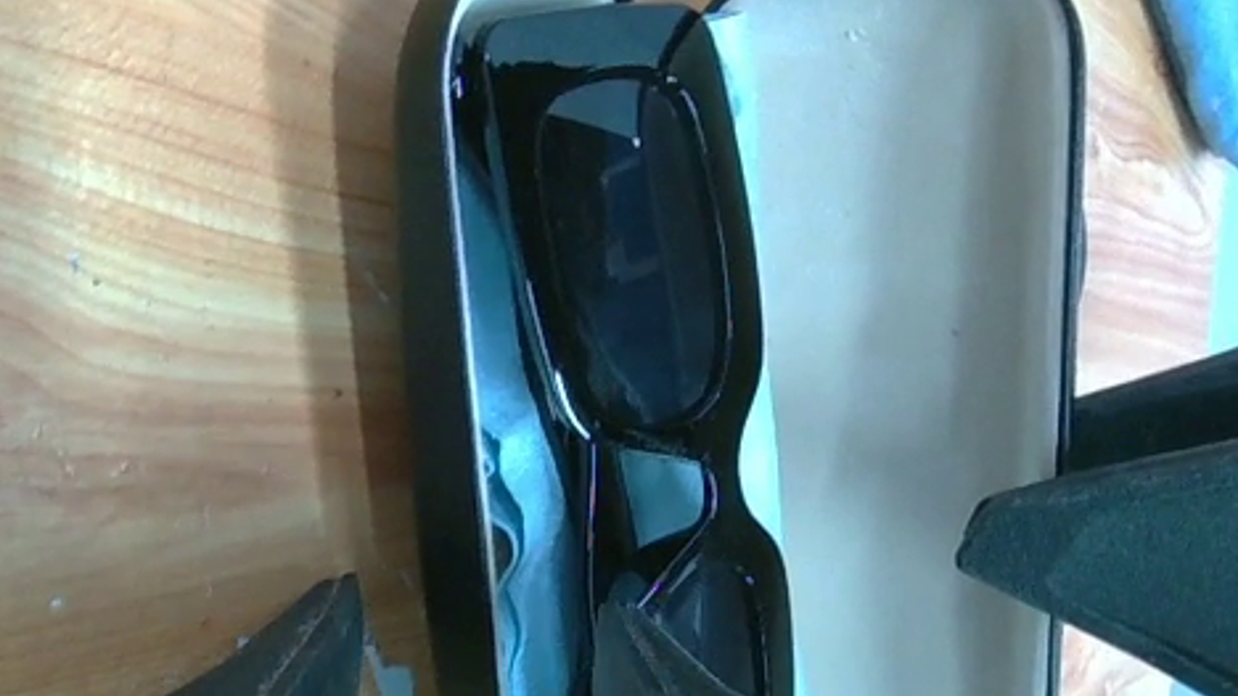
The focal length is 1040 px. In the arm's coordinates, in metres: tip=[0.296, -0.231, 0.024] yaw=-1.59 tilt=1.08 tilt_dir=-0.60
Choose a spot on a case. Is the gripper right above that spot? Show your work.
Case: pixel (903, 46)
Going straight down, the gripper lands at: (471, 614)
Offset right in the picture ≈ 0.054 m
Offset up in the picture ≈ 0.087 m
Picture right, in the arm's axes = (cos(yaw), sin(yaw)) = (cos(-1.59), sin(-1.59)) = (-0.019, -1.000)
Picture up, in the arm's axes = (-sin(yaw), cos(yaw)) = (1.000, -0.019)
Move = offset right × picture right + offset up × picture up = 0.054 × (-0.019, -1.000) + 0.087 × (1.000, -0.019) = (0.086, -0.056) m
New position = tip + move = (0.296, -0.231) + (0.086, -0.056) = (0.382, -0.287) m
Distance to move = √(0.086² + (-0.056)²) = 0.103 m
Lined up (within 0.02 m)? 0.103 ≥ 0.02, so no
